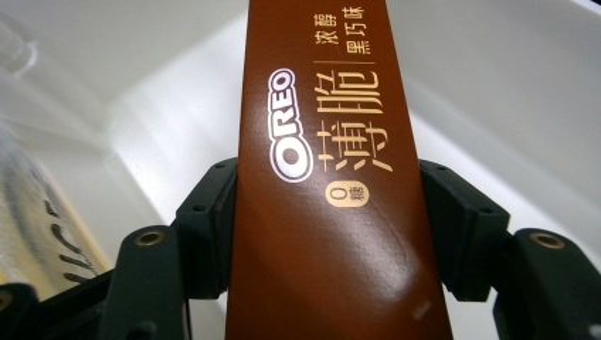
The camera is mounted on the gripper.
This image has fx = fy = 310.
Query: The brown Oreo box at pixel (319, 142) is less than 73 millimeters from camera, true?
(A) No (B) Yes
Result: (A)
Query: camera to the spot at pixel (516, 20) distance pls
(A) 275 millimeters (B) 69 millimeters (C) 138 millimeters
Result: (C)
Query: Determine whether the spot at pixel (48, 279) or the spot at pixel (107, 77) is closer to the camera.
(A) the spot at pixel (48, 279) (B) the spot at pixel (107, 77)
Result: (A)
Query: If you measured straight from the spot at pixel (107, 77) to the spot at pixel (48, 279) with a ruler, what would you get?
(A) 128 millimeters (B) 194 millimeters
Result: (A)
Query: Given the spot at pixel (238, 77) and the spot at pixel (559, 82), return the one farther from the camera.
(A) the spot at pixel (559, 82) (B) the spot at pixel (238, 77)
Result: (B)
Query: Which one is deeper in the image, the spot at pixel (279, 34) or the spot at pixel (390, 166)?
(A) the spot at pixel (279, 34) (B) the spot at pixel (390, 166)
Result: (A)
